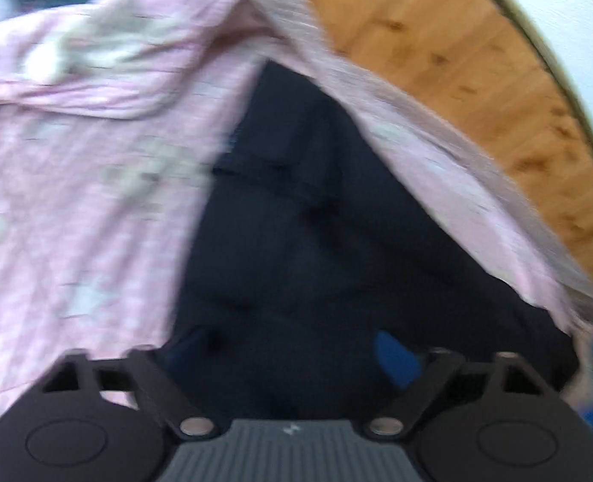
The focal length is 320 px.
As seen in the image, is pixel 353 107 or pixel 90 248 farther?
pixel 353 107

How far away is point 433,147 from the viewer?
0.396 meters

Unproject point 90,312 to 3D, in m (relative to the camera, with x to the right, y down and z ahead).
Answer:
(-0.109, 0.036, 0.138)

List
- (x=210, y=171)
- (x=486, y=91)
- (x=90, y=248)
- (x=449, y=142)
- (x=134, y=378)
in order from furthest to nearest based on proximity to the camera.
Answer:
(x=449, y=142)
(x=486, y=91)
(x=210, y=171)
(x=90, y=248)
(x=134, y=378)

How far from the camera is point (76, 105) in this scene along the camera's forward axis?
16.8 centimetres

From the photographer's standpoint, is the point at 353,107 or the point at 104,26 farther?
the point at 353,107

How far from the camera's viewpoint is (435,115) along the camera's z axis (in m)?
0.375

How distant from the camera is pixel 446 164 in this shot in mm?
404

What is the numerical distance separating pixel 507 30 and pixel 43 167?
0.468 meters

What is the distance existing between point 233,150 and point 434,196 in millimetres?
257

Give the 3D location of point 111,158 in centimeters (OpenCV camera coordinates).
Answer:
(-12.1, -5.5, 17.7)

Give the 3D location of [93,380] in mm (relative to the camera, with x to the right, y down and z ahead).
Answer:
(-56, 38, 67)

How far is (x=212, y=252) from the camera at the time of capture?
0.184 metres

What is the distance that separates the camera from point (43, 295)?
0.412ft

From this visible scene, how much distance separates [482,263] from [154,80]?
1.393ft

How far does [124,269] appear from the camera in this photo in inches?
6.18

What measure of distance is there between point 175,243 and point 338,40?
311 mm

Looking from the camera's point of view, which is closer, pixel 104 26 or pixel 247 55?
pixel 104 26

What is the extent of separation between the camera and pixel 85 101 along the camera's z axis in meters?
0.172

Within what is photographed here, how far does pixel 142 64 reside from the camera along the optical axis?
7.79 inches

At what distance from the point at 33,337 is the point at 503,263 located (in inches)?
21.29

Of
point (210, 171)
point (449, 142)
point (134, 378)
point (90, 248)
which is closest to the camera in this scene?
point (134, 378)

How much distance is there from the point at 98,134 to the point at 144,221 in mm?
76
